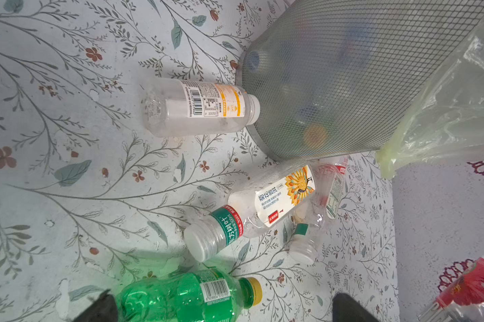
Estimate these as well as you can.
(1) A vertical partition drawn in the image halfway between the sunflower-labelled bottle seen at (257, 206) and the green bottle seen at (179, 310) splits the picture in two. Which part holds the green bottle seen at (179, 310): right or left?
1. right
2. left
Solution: 2
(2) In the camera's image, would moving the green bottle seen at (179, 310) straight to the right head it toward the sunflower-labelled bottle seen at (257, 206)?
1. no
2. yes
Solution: 2
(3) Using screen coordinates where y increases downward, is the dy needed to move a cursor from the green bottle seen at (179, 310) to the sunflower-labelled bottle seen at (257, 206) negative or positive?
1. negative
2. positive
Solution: 1
